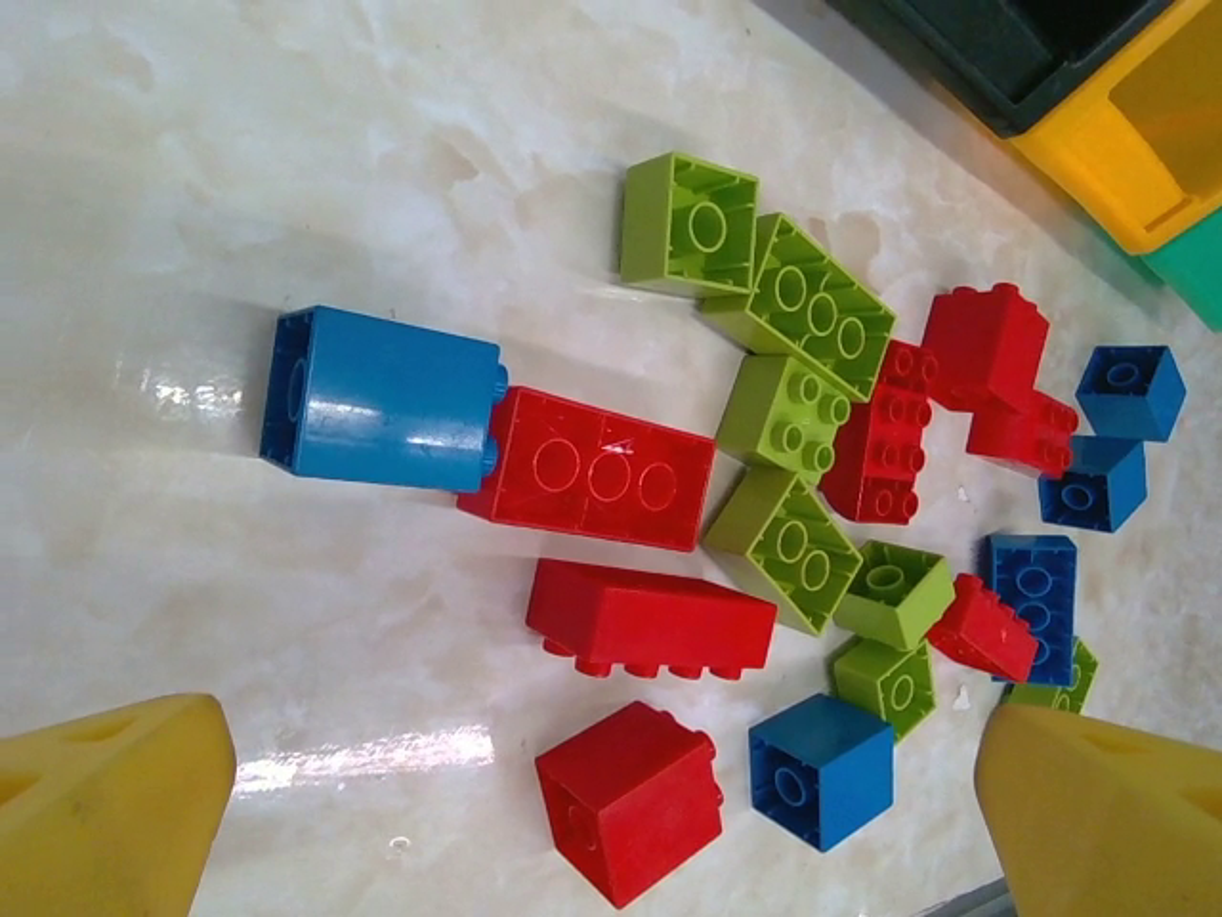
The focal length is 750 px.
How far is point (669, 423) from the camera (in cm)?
22.7
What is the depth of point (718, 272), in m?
0.213
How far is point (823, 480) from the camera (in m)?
0.265
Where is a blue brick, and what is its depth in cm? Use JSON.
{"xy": [1131, 390], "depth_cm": 36.4}
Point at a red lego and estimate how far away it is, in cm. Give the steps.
Pixel: (583, 469)
Edge pixels: (574, 531), (604, 411)
Size in the image = sqrt((604 - 574)^2 + (531 - 411)^2) = 124 px
Actual size: about 3.1 cm
Distance = focal length * actual size / size in the image = 750 * 3.1 / 124 = 18.8 cm
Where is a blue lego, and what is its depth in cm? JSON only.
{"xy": [375, 400], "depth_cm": 14.3}
